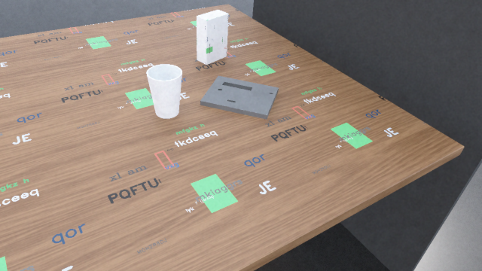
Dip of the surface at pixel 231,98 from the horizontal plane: 1°
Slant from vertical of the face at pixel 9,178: 90°
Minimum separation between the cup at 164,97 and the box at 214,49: 23.6 centimetres
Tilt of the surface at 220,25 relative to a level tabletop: 90°
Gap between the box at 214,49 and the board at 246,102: 9.5 centimetres
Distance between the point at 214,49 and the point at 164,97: 34.0 centimetres
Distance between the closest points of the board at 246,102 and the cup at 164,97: 5.8 centimetres
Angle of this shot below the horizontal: 38°
